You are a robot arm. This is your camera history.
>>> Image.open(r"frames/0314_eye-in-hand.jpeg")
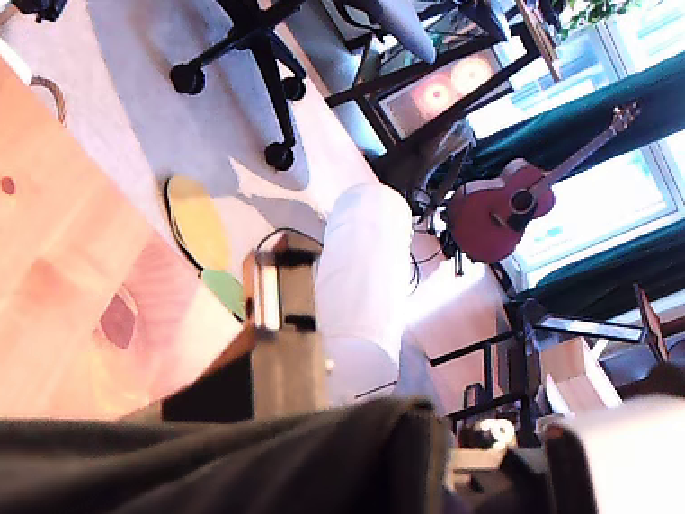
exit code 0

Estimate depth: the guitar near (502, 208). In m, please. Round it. 4.3
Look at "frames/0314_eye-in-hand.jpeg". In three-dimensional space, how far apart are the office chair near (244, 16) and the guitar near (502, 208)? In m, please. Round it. 2.0
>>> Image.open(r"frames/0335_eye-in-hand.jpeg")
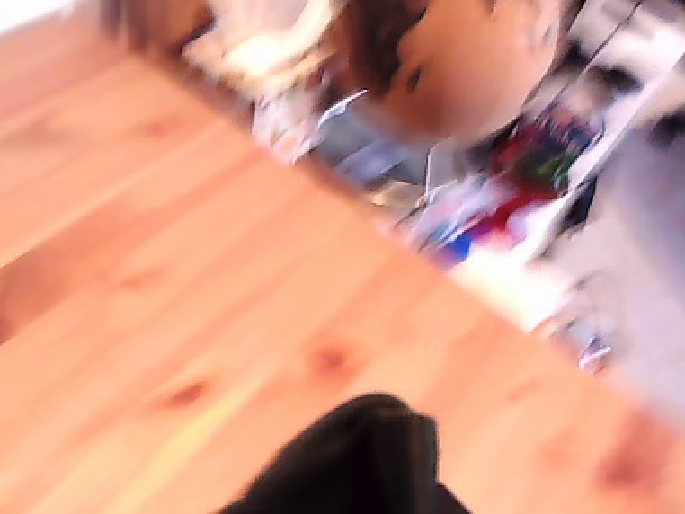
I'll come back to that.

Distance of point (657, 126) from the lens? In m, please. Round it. 2.8
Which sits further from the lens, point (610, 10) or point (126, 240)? point (610, 10)
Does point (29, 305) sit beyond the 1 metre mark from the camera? No
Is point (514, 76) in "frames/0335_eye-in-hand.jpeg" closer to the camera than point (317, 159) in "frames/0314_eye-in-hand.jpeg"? Yes
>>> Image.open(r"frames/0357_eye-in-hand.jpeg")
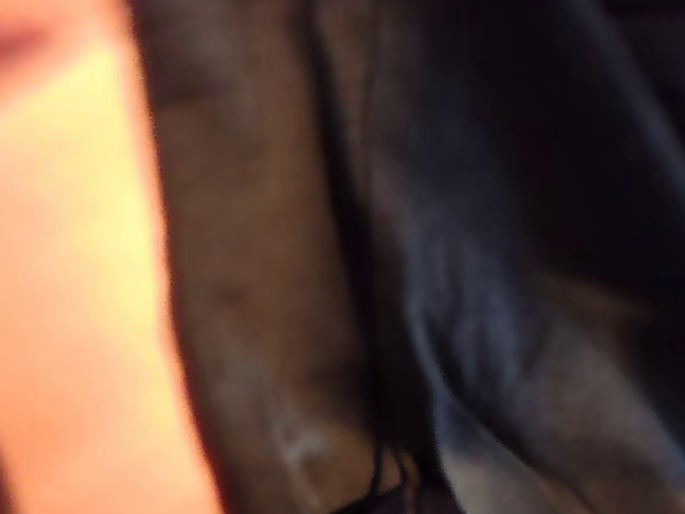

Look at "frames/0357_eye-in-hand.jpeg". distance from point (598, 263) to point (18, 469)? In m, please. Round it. 0.1
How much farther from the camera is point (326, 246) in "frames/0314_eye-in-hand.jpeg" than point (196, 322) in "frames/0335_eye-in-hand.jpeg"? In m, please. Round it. 2.2
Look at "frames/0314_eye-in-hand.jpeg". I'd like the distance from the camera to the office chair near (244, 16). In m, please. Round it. 2.8
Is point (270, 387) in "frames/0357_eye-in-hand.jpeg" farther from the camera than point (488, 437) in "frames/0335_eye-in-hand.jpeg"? No
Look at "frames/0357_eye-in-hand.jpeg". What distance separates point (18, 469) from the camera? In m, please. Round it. 0.1
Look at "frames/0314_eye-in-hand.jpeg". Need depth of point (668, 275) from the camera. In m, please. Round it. 4.7
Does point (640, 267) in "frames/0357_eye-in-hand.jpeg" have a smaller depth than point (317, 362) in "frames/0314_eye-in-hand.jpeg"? Yes
